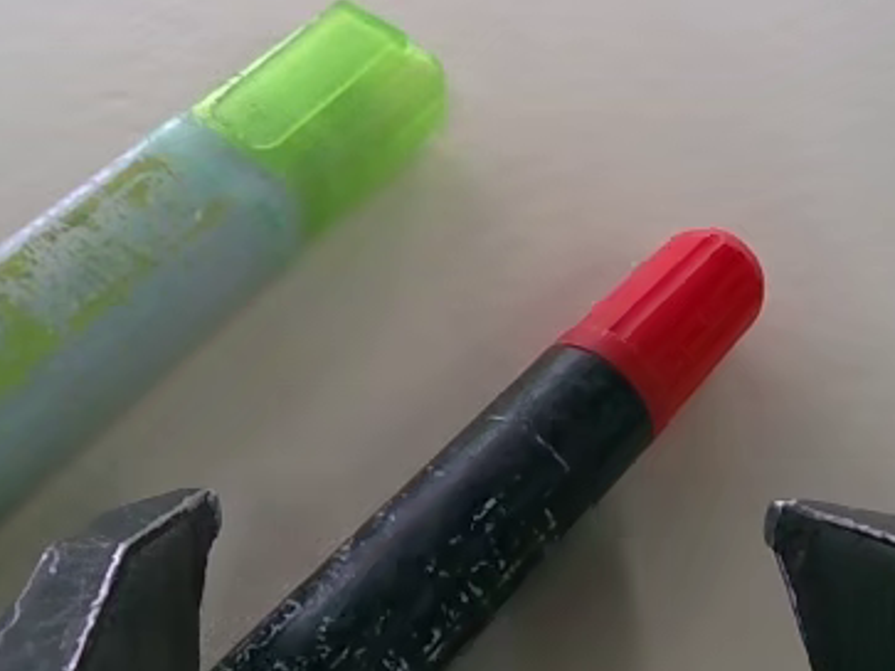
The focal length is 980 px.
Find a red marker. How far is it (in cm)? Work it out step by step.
Position in the image: (459, 529)
Endpoints: (378, 513), (491, 616)
Apparent span = sqrt((491 - 378)^2 + (616 - 513)^2) = 153 px
Real span: about 1.7 cm
Depth = focal length * real span / apparent span = 980 * 1.7 / 153 = 10.9 cm
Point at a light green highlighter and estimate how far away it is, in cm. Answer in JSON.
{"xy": [65, 334], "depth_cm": 11.6}
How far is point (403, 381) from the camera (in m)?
0.130
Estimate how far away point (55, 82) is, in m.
0.147
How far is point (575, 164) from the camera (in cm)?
15.1
